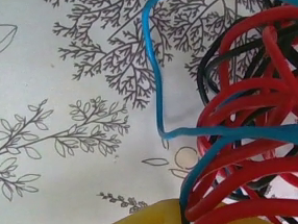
Q1. what is distance of pixel [100, 161] to the camera
I need it in cm.
A1. Pixel [100, 161] sits 12.5 cm from the camera.

Q2. Does the camera see pixel [273, 98] from a shorter distance than pixel [174, 161]? Answer yes or no.
A2. Yes

Q3. Is the separation between pixel [108, 159] and the camera under 8.3 cm? Answer yes or no.
A3. No

Q4. Which lies at a shorter distance from the camera: pixel [193, 211] or pixel [32, 70]?
A4. Between pixel [193, 211] and pixel [32, 70], the one that comes first in depth is pixel [193, 211].

Q5. Estimate how far from the lens pixel [221, 19] is. I need it in cm.
A5. The range from the camera to pixel [221, 19] is 12.0 cm.

Q6. Straight-line distance, pixel [273, 98] to pixel [32, 70], in cm?
A6. The distance from pixel [273, 98] to pixel [32, 70] is 7.1 cm.

Q7. Distance, pixel [108, 159] to pixel [100, 161], in cm?
A7. The direct distance between pixel [108, 159] and pixel [100, 161] works out to 0.3 cm.

